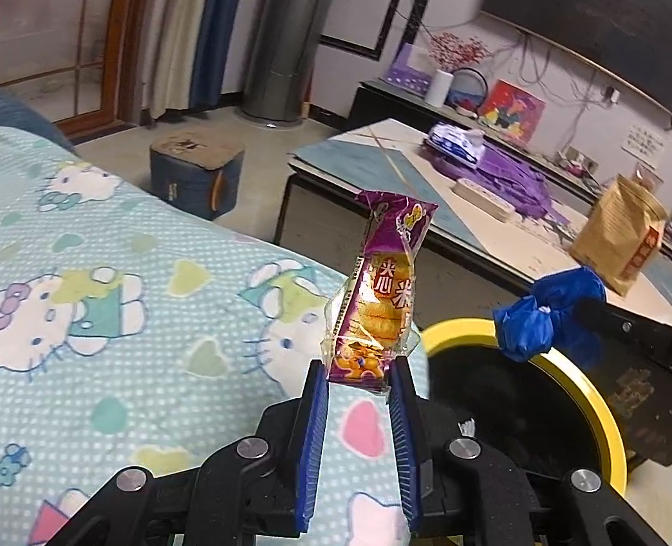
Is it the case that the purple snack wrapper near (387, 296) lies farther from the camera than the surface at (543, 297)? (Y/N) N
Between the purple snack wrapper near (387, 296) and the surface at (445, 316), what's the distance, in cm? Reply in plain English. About 76.5 cm.
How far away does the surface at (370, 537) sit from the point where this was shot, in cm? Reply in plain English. 16.4 cm or so.
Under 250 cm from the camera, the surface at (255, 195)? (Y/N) Y
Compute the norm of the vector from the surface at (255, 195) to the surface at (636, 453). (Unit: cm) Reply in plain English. They're about 162.4 cm apart.
